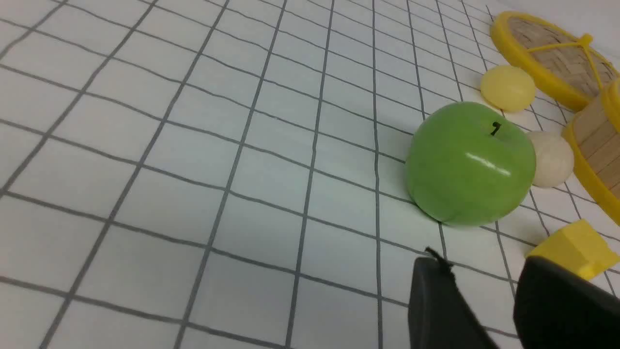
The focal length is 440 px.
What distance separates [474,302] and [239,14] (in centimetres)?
28.3

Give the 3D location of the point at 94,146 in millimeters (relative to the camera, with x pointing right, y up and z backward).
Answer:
(-112, 17, -226)

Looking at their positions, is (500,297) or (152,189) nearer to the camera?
(152,189)

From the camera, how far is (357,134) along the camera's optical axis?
1.057ft

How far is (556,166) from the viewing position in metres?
0.359

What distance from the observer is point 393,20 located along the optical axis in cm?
48.5

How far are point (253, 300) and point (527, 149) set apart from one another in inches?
7.29

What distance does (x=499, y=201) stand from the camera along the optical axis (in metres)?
0.258

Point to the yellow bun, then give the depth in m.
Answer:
(508, 88), 0.427 m

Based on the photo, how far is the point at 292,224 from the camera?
0.796 ft

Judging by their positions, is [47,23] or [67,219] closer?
[67,219]

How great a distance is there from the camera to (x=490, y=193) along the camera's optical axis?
255mm

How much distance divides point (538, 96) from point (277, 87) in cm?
33.4

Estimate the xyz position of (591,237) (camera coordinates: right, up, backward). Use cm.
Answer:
(18.4, -3.8, -28.9)

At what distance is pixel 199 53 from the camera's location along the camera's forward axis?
311 mm

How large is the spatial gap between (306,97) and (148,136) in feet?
0.415

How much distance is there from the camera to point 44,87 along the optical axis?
0.238 m
